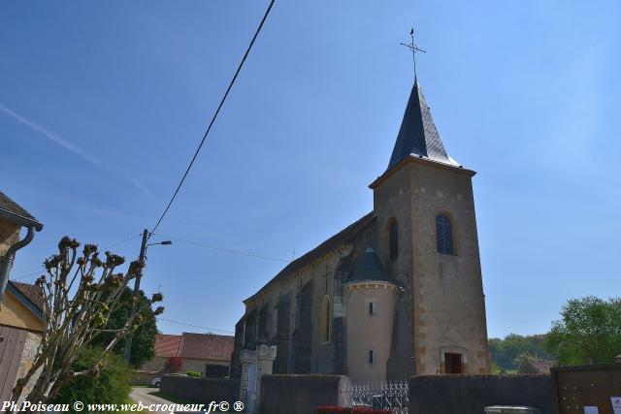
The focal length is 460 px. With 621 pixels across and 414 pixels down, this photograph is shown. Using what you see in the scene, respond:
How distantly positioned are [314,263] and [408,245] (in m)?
9.09

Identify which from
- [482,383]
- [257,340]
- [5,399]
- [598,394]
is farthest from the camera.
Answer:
[257,340]

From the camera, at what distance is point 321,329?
26.9 metres

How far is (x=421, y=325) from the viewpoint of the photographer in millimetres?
20406

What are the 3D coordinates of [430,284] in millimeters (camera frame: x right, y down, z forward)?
(5575, 3612, 21484)

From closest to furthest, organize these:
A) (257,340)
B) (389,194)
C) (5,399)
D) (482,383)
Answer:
1. (5,399)
2. (482,383)
3. (389,194)
4. (257,340)

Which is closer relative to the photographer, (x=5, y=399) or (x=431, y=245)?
(x=5, y=399)

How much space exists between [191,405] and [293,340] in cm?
881

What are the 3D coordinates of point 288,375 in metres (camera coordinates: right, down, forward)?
(-0.87, 6.74, 18.42)

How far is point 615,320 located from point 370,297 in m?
36.4

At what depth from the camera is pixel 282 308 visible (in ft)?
111

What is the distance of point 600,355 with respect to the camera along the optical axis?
44750mm

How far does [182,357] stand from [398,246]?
47177mm

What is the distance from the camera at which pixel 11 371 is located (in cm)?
905

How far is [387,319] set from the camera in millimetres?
21547

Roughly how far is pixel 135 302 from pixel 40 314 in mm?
3059

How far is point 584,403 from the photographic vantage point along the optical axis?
7.16 meters

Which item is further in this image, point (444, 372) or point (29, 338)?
point (444, 372)

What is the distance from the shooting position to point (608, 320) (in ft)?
149

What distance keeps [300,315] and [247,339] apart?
42.2ft

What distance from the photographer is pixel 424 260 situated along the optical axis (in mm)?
21859

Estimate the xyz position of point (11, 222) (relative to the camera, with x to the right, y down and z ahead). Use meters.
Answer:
(-5.28, 0.27, 8.14)

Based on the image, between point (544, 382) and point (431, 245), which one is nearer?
point (544, 382)
